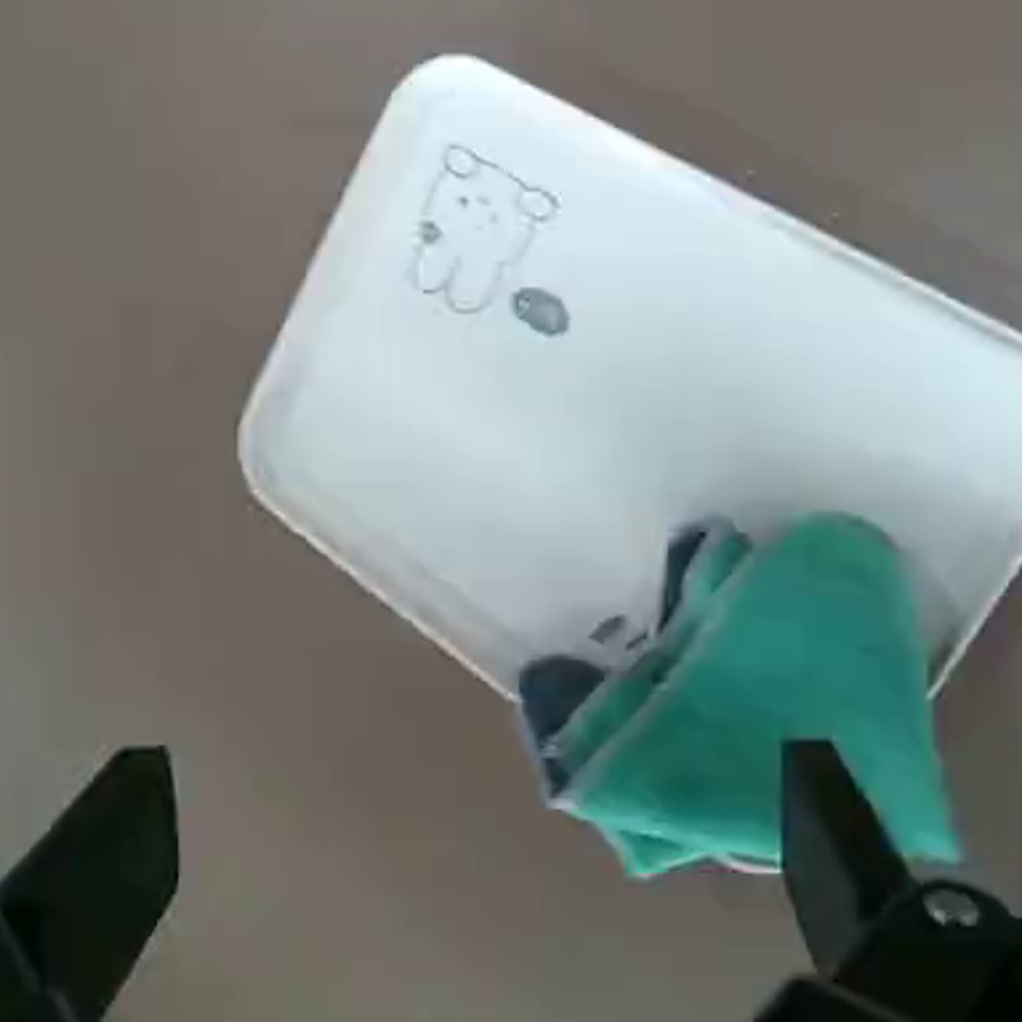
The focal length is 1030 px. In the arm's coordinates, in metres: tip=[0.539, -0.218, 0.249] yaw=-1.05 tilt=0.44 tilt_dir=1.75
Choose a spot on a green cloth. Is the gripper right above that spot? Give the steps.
Green cloth: at (791, 634)
Going straight down, the gripper lands at: (783, 560)
Gap right in the picture ≈ 0.004 m
Gap up in the picture ≈ -0.024 m
Picture right, in the arm's axes = (cos(yaw), sin(yaw)) = (cos(-1.05), sin(-1.05)) = (0.498, -0.867)
Picture up, in the arm's axes = (-sin(yaw), cos(yaw)) = (0.867, 0.498)
Move = gap right × picture right + gap up × picture up = 0.004 × (0.498, -0.867) + (-0.024) × (0.867, 0.498) = (-0.019, -0.015) m
Target = tip + move = (0.539, -0.218) + (-0.019, -0.015) = (0.520, -0.233) m
Distance to move = √((-0.019)² + (-0.015)²) = 0.024 m
Lined up (within 0.02 m)? 0.024 ≥ 0.02, so no
